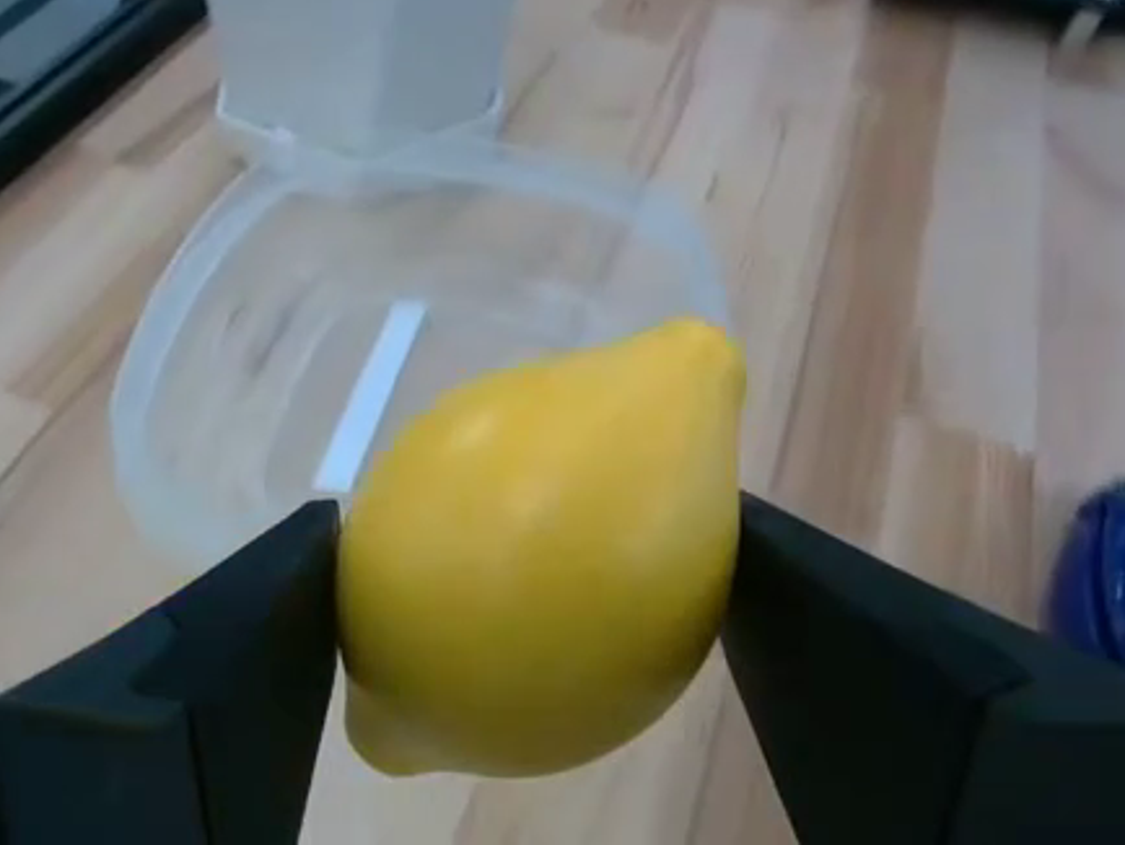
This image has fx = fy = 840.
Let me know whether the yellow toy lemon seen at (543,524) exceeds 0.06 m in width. Nope.
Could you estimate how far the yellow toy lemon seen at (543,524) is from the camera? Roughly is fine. 3 in.
